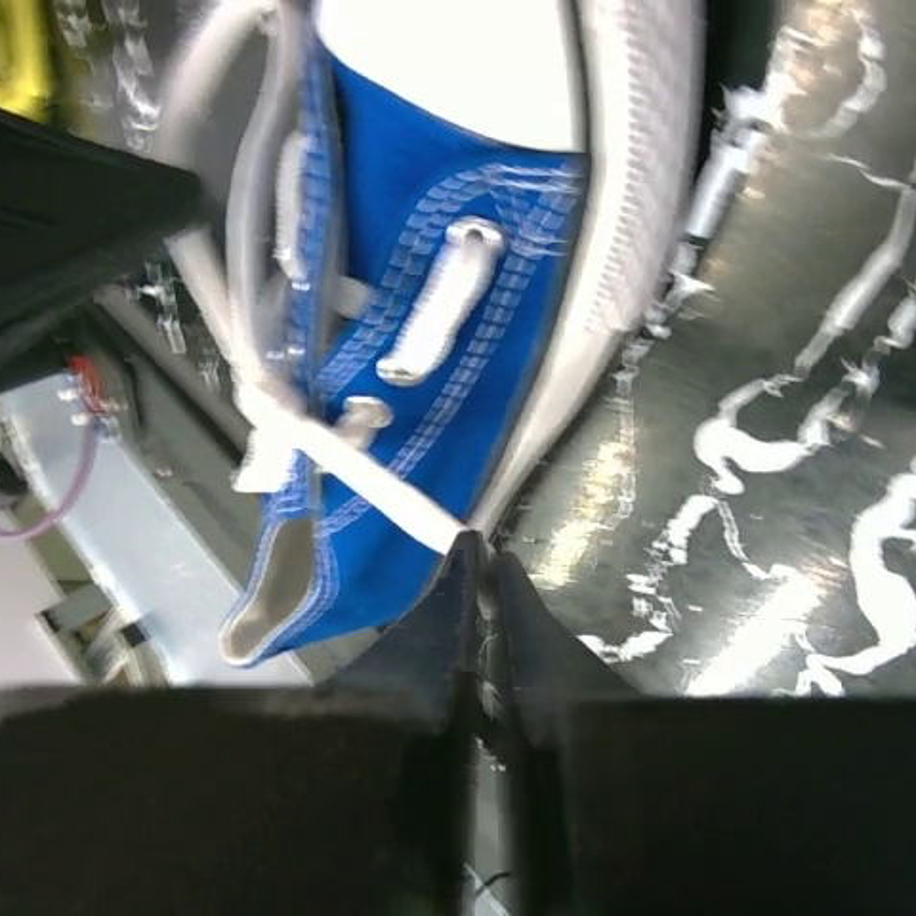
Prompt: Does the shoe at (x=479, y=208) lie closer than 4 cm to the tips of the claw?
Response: no

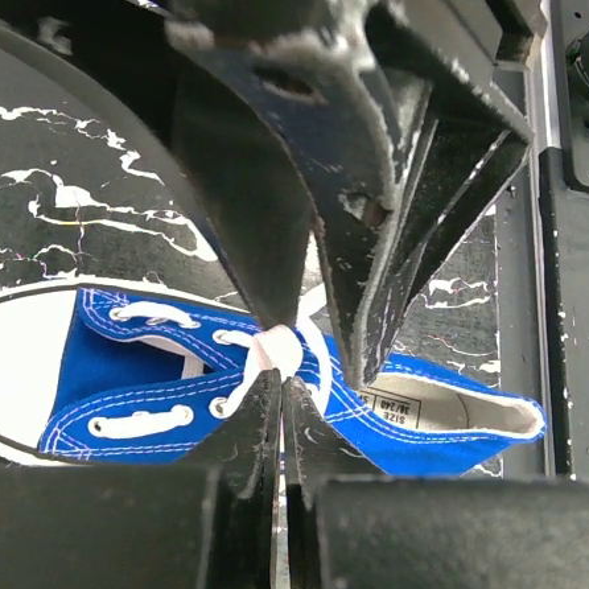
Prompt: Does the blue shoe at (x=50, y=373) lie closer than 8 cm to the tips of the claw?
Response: no

